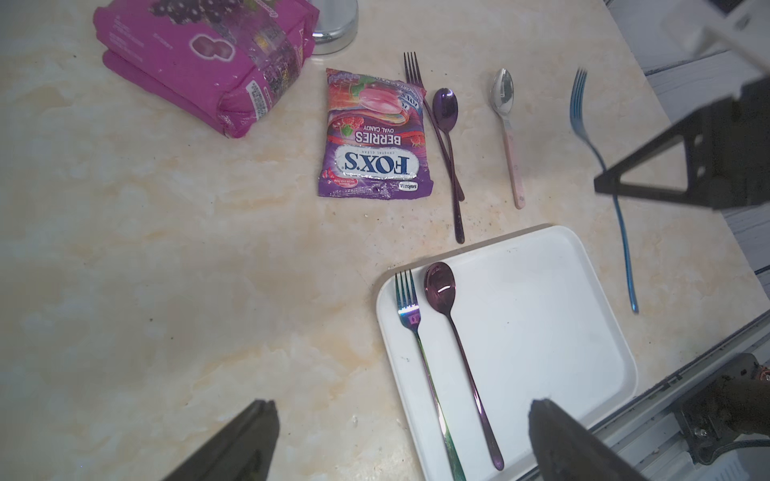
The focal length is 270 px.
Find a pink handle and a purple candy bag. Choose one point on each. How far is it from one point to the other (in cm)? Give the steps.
Pink handle: pixel (511, 157), depth ≈ 38.6 cm
Purple candy bag: pixel (375, 161), depth ≈ 30.2 cm
Gap in the image plane ≈ 19.3 cm
Depth gap = 38.6 - 30.2 = 8.4 cm
Total distance = √(gap in the image plane² + depth gap²) = √(19.3² + 8.4²) = 21.0 cm
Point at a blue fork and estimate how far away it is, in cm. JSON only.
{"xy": [576, 102], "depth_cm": 47.5}
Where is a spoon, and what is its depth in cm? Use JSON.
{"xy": [439, 277], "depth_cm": 28.7}
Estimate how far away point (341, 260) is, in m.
0.28
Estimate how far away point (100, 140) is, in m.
0.25
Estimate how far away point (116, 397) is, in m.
0.21
